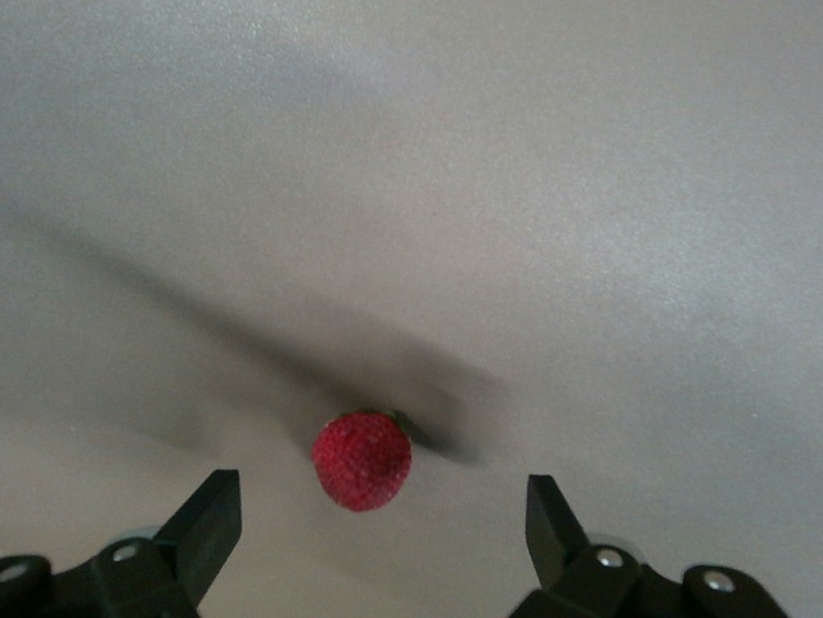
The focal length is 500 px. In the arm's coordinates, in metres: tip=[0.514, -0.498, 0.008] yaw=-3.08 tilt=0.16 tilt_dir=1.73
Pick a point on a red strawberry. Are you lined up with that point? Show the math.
Red strawberry: pixel (361, 451)
Going straight down, the gripper lands at: (384, 503)
Offset right in the image ≈ -0.006 m
Offset up in the image ≈ 0.023 m
Image right, in the arm's axes = (cos(yaw), sin(yaw)) = (cos(-3.08), sin(-3.08)) = (-0.998, -0.062)
Image up, in the arm's axes = (-sin(yaw), cos(yaw)) = (0.062, -0.998)
Move = offset right × image right + offset up × image up = -0.006 × (-0.998, -0.062) + 0.023 × (0.062, -0.998) = (0.007, -0.023) m
Goal = tip + move = (0.514, -0.498) + (0.007, -0.023) = (0.521, -0.521) m
Distance to move = √(0.007² + (-0.023)²) = 0.024 m
Lined up (within 0.02 m)? 0.024 ≥ 0.02, so no
